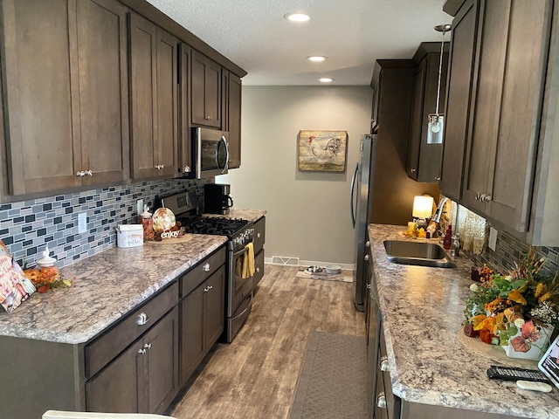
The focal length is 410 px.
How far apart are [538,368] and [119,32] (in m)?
2.41

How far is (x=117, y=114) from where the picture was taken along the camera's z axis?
224 cm

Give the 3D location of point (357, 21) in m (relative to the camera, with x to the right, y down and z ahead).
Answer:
(0.50, -1.20, 2.65)

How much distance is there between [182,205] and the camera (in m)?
3.66

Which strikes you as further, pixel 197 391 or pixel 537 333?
pixel 197 391

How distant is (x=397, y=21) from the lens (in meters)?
2.62

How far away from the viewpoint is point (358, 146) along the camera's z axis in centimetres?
541

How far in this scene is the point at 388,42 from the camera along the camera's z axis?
3.13 meters

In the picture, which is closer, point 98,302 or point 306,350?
point 98,302

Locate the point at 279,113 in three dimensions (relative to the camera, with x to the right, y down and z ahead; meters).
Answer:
(-0.01, -1.28, 5.56)

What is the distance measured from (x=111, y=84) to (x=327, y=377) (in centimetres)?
236

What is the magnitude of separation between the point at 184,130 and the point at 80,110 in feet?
3.99

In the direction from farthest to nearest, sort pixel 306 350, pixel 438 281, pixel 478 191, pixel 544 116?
pixel 306 350 → pixel 438 281 → pixel 478 191 → pixel 544 116

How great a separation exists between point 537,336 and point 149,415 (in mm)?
1211

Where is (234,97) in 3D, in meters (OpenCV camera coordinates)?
(-0.46, -1.16, 4.28)

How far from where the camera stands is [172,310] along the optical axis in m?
2.31

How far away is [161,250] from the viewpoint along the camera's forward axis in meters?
2.66

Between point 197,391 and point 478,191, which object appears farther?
point 197,391

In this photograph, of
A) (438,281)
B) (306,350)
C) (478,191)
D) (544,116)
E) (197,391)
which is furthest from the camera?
(306,350)

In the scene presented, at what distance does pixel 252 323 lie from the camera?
3.84 meters

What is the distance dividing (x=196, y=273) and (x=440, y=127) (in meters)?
1.73

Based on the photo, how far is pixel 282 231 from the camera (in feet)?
18.9

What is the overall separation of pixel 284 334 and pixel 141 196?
66.6 inches
